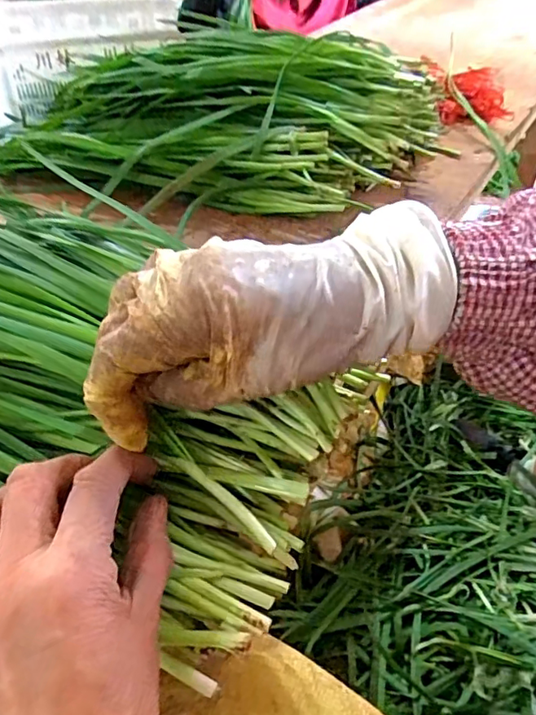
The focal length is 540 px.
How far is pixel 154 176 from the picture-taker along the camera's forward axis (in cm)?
50.6

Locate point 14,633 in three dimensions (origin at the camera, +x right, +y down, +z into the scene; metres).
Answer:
(-0.077, 0.084, 0.161)

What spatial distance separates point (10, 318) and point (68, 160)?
0.997 ft

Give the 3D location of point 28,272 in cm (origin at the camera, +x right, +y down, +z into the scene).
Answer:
(-12.6, -4.4, 28.6)

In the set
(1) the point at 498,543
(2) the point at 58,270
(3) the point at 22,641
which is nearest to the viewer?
(3) the point at 22,641

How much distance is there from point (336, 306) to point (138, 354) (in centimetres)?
7.5

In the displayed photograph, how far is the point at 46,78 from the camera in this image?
132.5cm

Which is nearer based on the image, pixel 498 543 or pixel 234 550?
pixel 234 550

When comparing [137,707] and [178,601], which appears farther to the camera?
[178,601]

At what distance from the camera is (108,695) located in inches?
6.33

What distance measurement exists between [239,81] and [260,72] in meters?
0.02

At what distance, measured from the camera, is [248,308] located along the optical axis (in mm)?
194

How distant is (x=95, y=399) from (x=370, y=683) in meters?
0.43

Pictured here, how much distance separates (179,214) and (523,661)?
52.4 cm

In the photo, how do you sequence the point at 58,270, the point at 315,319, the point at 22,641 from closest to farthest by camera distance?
the point at 22,641 → the point at 315,319 → the point at 58,270

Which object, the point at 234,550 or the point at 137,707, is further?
the point at 234,550

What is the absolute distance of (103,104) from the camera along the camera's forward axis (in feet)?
1.88

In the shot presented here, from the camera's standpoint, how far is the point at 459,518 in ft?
2.09

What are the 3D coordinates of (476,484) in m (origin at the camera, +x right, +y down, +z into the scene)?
(0.288, 0.175, 0.734)

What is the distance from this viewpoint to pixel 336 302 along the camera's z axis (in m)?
0.20

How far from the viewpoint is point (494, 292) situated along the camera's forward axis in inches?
8.26

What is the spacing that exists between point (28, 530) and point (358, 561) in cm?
46.2

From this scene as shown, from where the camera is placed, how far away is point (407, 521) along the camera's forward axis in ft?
2.05
